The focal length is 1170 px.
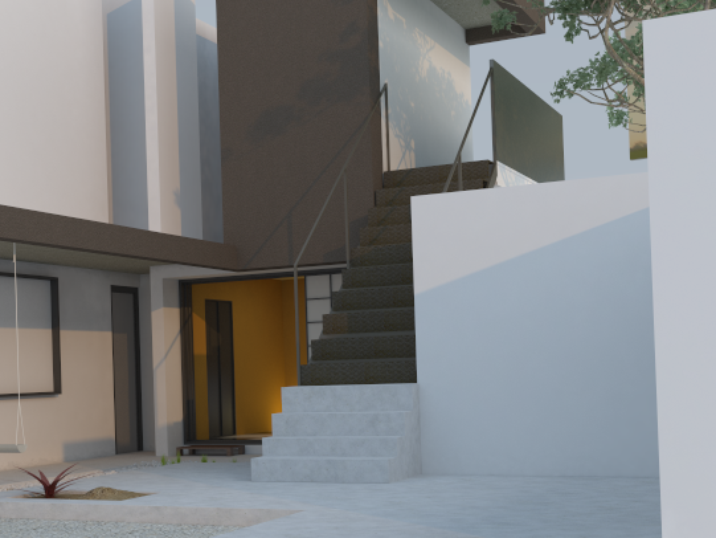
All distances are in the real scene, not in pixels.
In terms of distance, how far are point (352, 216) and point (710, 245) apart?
744 centimetres

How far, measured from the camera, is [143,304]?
14312mm

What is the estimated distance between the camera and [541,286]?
30.0 ft

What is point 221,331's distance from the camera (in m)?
14.6

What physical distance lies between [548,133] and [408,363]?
5.51m

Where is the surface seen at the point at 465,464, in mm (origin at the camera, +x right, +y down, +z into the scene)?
(847, 1547, 9279)

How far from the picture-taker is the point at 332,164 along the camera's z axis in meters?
12.2

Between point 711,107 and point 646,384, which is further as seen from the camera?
point 646,384

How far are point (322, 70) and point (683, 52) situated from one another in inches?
304

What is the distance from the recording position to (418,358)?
948 cm

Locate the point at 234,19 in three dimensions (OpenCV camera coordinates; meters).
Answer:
(-1.34, -2.69, 12.78)

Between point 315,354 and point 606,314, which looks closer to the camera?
point 606,314

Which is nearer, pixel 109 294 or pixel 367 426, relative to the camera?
pixel 367 426

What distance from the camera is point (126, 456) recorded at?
43.4 feet

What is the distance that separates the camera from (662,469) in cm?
483

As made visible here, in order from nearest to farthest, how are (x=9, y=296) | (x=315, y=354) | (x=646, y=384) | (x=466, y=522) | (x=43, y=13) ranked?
(x=466, y=522), (x=646, y=384), (x=315, y=354), (x=9, y=296), (x=43, y=13)

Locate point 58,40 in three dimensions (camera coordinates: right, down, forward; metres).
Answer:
(-3.37, -2.58, 13.15)

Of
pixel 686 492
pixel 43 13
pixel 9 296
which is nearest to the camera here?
pixel 686 492

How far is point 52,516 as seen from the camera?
7879 millimetres

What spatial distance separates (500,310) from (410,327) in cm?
120

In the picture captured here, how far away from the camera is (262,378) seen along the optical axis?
15474 mm

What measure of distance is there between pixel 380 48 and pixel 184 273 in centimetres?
328

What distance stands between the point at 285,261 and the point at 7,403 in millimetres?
3261
